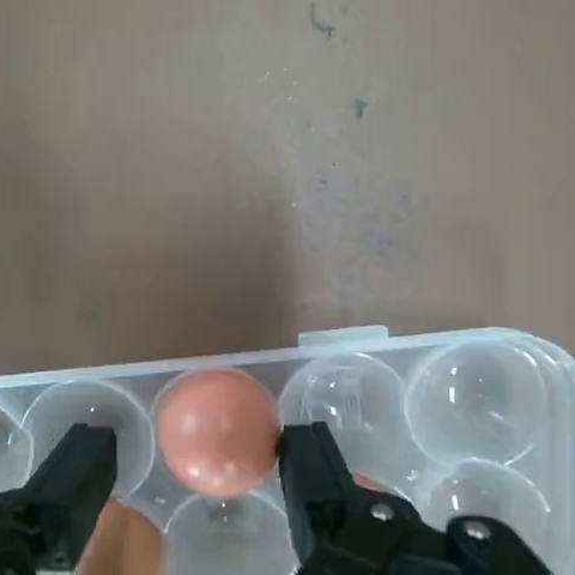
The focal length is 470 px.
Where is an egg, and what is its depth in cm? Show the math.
Location: (217, 416)
Opposite edges: (218, 369), (218, 496)
Apparent size = 496 - 369 = 127 px
Physical size: about 4.1 cm
Depth = focal length * physical size / apparent size = 470 * 4.1 / 127 = 15.2 cm
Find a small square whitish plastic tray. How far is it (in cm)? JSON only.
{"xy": [472, 422], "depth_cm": 17.9}
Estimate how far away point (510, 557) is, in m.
0.080
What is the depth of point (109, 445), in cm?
12.8
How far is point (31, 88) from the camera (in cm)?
18.0
